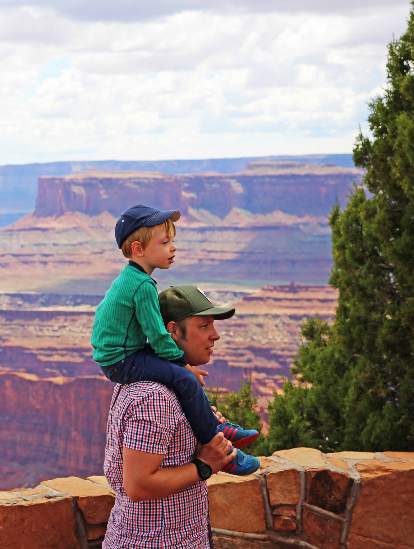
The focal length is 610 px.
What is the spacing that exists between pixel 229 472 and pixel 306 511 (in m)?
1.04

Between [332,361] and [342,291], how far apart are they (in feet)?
2.86

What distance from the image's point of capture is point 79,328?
214 feet

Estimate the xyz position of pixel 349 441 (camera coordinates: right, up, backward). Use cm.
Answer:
(129, -152, -549)

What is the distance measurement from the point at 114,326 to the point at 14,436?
149 ft

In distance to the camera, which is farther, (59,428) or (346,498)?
(59,428)

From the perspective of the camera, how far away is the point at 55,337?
6325 centimetres

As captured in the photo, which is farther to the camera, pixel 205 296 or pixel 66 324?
pixel 66 324

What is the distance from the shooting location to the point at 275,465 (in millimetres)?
3248

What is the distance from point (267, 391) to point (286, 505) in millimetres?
38579

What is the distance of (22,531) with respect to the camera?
273 cm

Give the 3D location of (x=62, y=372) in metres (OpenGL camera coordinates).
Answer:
(-13.27, -9.04, -55.75)

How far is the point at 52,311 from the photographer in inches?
2714

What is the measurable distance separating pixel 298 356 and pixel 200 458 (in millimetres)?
7139

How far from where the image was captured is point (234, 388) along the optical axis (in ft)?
155

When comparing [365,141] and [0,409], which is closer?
[365,141]

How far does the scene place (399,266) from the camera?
15.5 feet

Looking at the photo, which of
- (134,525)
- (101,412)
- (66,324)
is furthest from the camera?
(66,324)

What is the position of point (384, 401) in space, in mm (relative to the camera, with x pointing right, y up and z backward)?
(1564, -1115, -5332)

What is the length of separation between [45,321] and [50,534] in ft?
225

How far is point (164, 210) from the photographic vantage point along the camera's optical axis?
6.81 ft

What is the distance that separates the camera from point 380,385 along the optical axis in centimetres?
522

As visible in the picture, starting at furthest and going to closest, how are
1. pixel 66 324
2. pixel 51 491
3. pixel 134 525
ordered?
pixel 66 324
pixel 51 491
pixel 134 525
